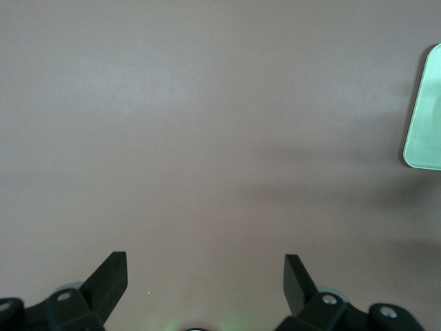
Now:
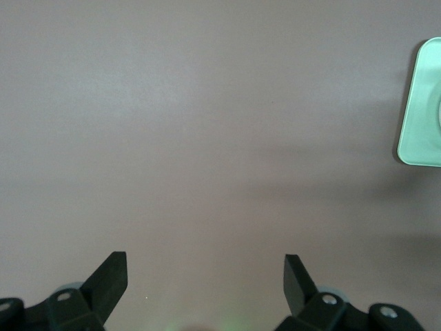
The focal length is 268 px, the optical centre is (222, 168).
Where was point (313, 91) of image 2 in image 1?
[322, 92]
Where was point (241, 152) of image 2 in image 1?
[248, 150]
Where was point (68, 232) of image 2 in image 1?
[73, 225]
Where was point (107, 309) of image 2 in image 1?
on the gripper
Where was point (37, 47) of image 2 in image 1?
[48, 40]
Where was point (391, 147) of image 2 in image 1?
[396, 150]
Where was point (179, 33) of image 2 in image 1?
[190, 30]
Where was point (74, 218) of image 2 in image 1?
[79, 211]
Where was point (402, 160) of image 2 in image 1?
[407, 163]
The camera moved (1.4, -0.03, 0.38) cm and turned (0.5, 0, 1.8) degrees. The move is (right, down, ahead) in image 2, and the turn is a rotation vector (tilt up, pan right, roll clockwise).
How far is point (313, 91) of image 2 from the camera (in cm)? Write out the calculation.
In image 1: (322, 92)
Lens distortion: small
Without the rotation = (322, 92) rotated by (-0.5, 0, -1.8) degrees = (319, 91)
Disparity in x = 319 - 313 = 6 px, too small to triangulate
Depth ≈ 57.2 cm
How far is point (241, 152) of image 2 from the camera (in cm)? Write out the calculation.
In image 1: (248, 150)
Lens distortion: small
Without the rotation = (248, 150) rotated by (-0.5, 0, -1.8) degrees = (247, 152)
Disparity in x = 247 - 241 = 6 px, too small to triangulate
Depth ≈ 59.6 cm
